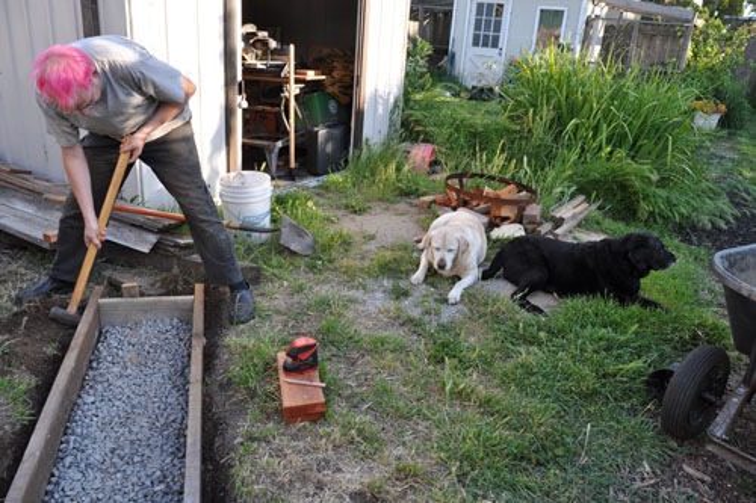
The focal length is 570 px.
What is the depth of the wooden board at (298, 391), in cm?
249.6
